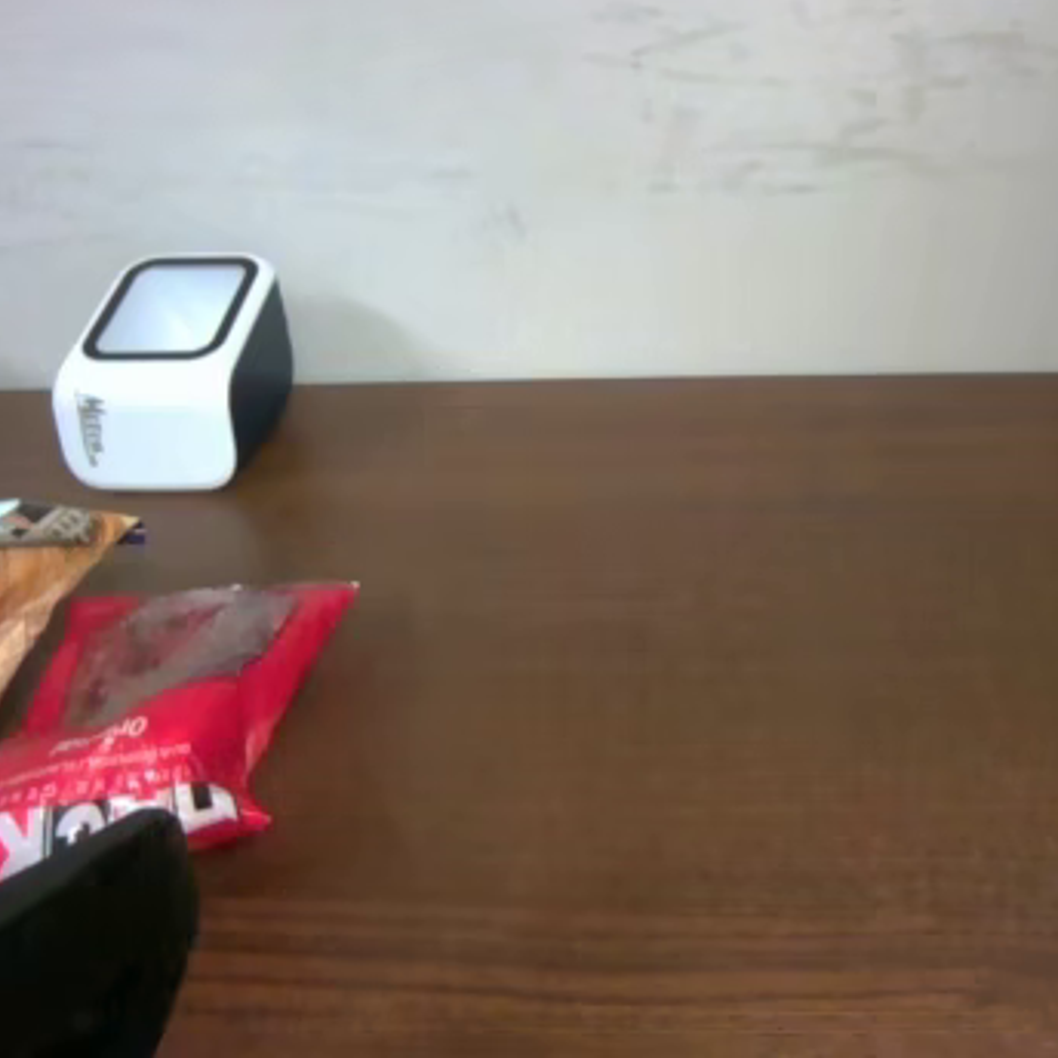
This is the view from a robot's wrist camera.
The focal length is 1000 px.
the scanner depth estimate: 0.49 m
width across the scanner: 0.12 m
